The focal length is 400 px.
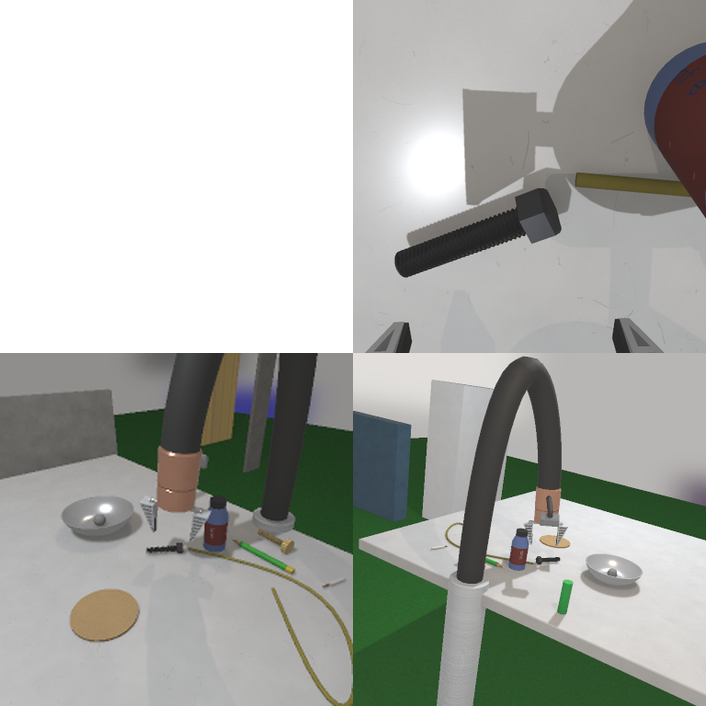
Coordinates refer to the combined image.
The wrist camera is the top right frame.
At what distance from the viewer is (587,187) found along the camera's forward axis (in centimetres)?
15.2

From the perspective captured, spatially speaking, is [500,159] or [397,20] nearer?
[397,20]

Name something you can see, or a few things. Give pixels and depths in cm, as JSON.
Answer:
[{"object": "bolt", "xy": [484, 234], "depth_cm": 15.3}]

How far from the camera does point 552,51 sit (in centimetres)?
13.6

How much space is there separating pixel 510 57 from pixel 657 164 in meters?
0.068

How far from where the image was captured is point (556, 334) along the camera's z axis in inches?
7.63

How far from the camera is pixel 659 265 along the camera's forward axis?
0.569 ft

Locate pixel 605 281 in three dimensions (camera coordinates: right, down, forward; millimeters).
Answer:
(34, 47, 179)

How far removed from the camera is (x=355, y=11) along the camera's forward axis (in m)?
0.132

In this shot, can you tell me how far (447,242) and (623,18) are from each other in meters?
0.104

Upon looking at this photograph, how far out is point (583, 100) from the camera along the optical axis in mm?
143

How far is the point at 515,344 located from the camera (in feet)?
0.650

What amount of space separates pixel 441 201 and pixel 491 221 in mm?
24

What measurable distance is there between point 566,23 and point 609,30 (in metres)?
0.015

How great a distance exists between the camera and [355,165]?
0.516 ft

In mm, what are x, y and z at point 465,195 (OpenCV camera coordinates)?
(-27, 8, 162)
